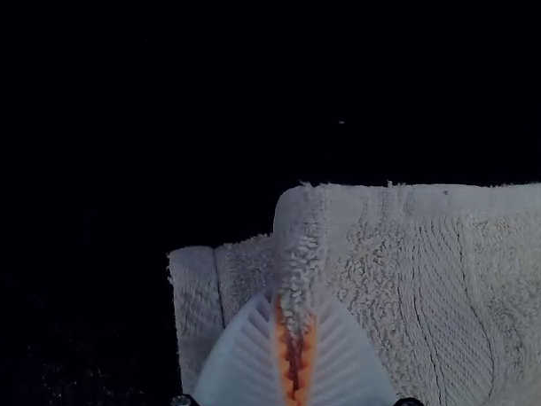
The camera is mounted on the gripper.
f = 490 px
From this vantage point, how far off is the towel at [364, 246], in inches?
Close to 6.2 inches.
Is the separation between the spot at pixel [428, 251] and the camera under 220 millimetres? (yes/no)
Yes.
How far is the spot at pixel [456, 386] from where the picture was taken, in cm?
About 14.8 centimetres.
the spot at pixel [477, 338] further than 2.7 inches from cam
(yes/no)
Yes.
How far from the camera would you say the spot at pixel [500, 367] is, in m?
Somewhere near 0.149 metres.
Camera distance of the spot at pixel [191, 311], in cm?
The camera is 17.1 centimetres from the spot at pixel [191, 311].
